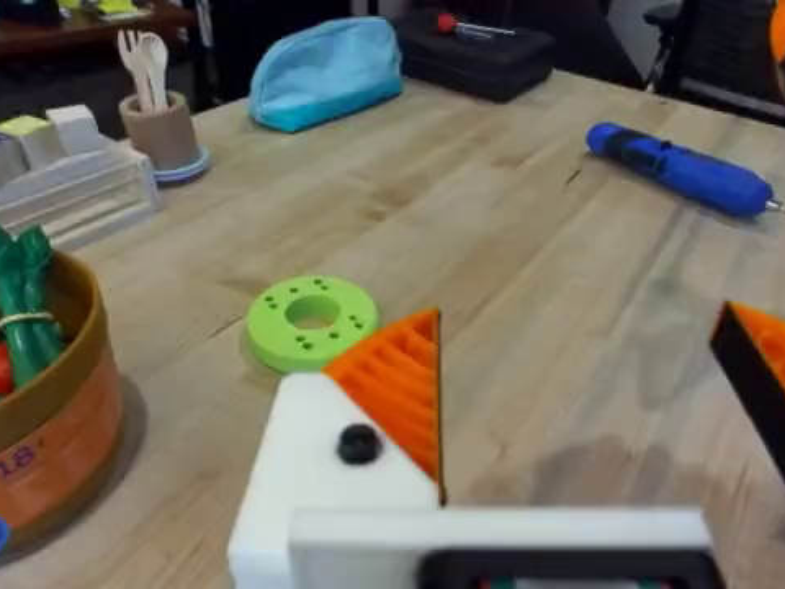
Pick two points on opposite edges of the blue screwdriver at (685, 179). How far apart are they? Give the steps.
Real size ~ 4.1 cm
Edge pixels: (680, 193), (696, 154)
Apparent size = sqrt((696 - 680)**2 + (193 - 154)**2) = 42 px
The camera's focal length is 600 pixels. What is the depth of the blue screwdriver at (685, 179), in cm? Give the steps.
Depth = focal length * real size / apparent size = 600 * 4.1 / 42 = 58.6 cm
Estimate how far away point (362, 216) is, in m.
0.549
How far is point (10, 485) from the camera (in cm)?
25.3
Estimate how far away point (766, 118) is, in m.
1.597
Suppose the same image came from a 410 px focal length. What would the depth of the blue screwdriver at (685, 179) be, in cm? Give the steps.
Depth = focal length * real size / apparent size = 410 * 4.1 / 42 = 40.0 cm
